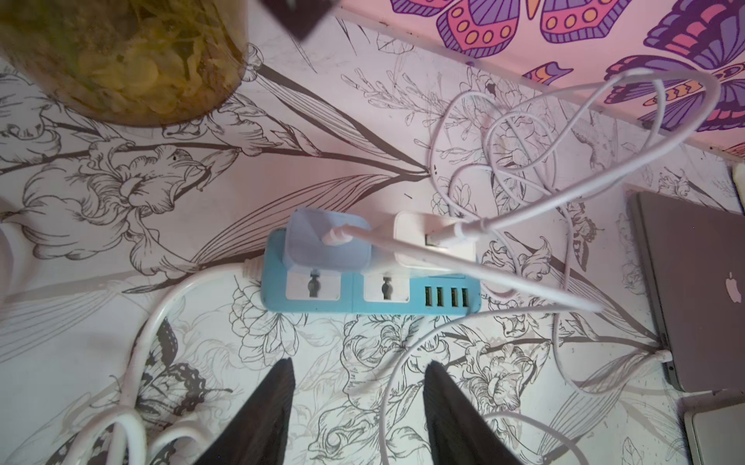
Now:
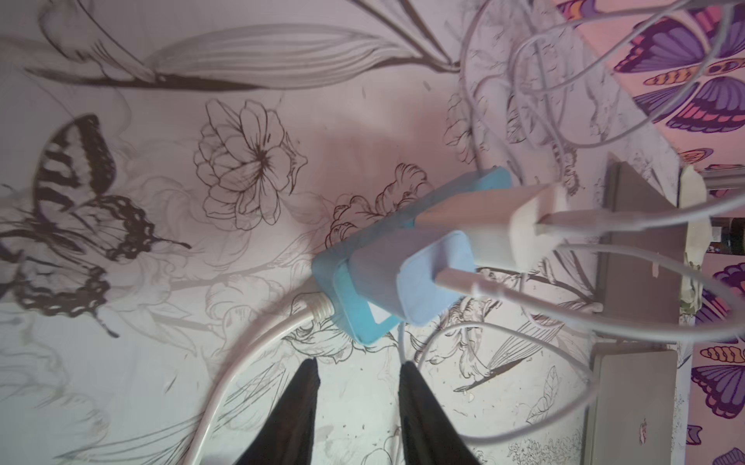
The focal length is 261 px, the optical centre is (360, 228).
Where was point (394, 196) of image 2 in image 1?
hidden
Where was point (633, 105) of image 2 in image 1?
[637, 128]
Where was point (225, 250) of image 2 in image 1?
hidden
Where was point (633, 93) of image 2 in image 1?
[636, 115]
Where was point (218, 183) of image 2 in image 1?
[247, 333]
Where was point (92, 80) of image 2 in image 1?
[160, 284]
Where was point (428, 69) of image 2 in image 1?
[407, 181]
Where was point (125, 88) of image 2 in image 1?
[180, 282]
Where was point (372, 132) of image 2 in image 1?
hidden
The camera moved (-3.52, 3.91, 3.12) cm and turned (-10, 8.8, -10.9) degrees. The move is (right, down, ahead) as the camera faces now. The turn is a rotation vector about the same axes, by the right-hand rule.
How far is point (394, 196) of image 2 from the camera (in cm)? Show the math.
Same point in image 1: hidden, so can't triangulate
Estimated depth: about 18.4 cm
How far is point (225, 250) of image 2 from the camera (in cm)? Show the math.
Same point in image 1: hidden, so can't triangulate
Estimated depth: about 13.5 cm
